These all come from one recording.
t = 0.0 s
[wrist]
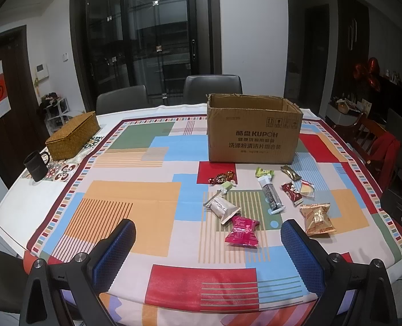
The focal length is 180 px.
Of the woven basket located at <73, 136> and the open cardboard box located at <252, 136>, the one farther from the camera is the woven basket.
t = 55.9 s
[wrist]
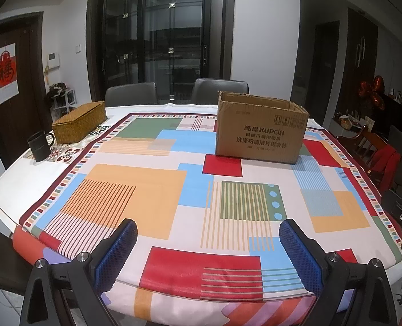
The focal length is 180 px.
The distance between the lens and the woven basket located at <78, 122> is 22 inches.
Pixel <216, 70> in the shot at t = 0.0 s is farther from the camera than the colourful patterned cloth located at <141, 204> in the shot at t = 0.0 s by 41 inches.
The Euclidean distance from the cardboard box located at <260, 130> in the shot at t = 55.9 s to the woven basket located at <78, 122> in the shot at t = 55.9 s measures 26 inches.
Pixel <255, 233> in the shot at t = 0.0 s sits 12 inches from the camera.
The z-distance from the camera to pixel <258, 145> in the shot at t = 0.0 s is 17 inches.
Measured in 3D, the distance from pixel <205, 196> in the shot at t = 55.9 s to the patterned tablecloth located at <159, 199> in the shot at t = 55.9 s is 4 inches.
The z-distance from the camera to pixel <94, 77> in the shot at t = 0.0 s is 64 inches.
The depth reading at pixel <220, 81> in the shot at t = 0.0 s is 41 inches.
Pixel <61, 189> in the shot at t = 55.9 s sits 14 inches from the camera.
